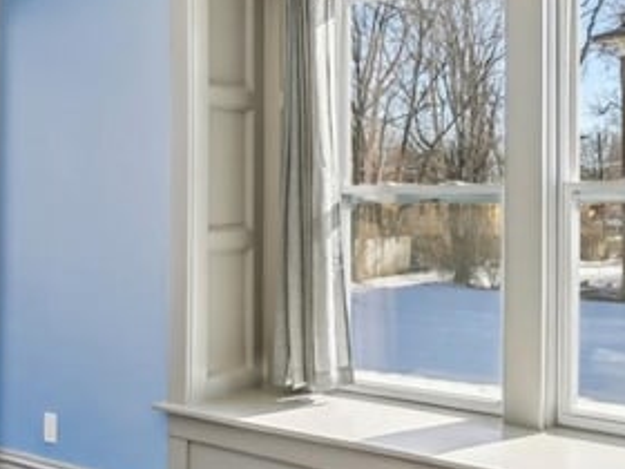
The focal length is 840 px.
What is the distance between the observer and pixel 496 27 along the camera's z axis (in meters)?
2.90

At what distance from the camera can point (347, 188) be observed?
3.37 meters

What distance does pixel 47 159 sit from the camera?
153 inches

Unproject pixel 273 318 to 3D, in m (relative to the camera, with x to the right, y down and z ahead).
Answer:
(-0.15, 0.35, 3.57)

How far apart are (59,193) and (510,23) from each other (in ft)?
6.88

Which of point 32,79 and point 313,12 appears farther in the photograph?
point 32,79

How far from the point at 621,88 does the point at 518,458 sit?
122 cm

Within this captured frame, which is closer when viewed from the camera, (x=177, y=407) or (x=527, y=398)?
(x=527, y=398)

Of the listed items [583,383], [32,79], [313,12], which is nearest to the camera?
[583,383]

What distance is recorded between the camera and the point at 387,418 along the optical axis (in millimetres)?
3018

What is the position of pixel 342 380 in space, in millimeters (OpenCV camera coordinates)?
(126, 568, 3317)

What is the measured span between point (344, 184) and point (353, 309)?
505 mm

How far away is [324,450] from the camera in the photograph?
2882 mm

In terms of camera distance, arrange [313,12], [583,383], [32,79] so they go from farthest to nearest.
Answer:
[32,79], [313,12], [583,383]

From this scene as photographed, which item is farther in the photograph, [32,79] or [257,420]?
[32,79]

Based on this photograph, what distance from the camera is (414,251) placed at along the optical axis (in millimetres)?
3226

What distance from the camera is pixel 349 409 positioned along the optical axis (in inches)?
125

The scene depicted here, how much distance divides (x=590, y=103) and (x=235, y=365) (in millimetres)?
1769

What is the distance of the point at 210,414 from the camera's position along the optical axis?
321 cm

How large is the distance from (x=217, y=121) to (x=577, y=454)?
6.12 feet

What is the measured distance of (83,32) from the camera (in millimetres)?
3720

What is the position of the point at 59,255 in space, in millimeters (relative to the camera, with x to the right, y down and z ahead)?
(-1060, 88, 3845)

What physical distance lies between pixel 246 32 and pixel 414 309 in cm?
132
